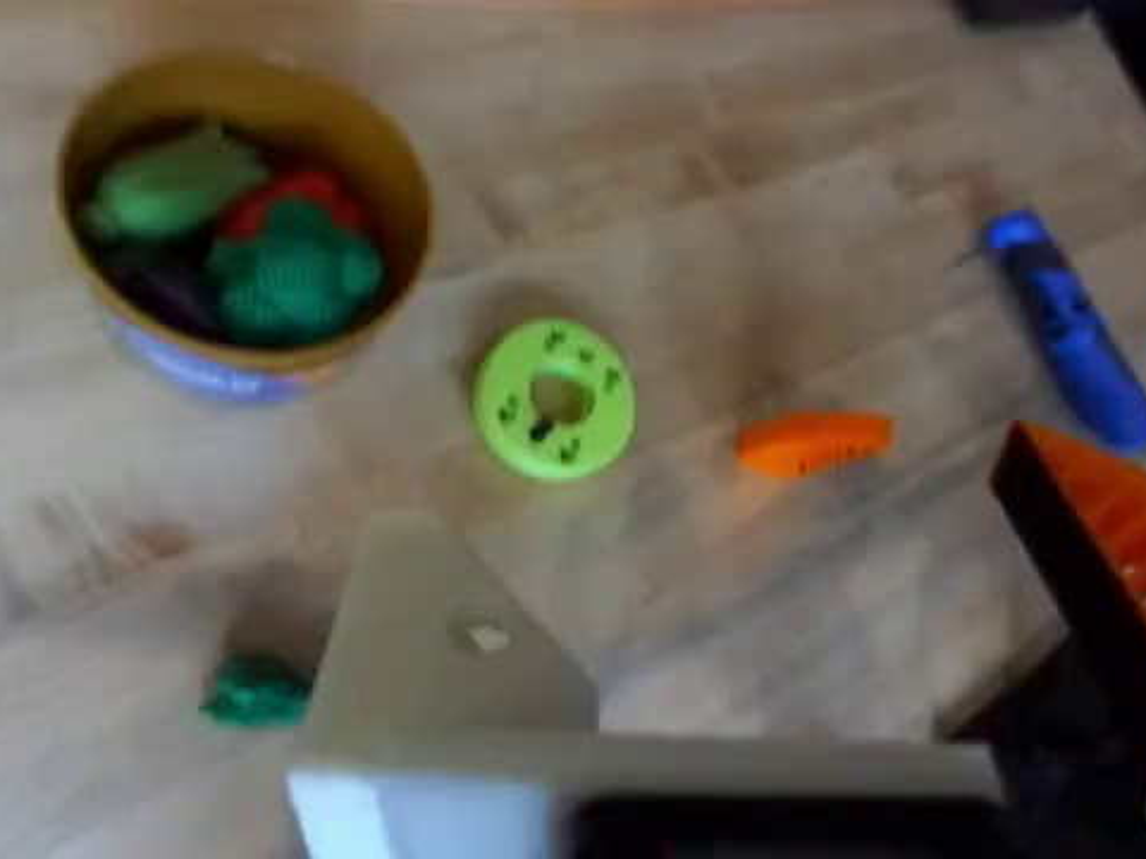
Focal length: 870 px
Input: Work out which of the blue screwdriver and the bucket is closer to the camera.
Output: The bucket.
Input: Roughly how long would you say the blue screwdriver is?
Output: 8.6 in.
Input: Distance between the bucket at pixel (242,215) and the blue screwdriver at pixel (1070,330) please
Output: 24.2 in.
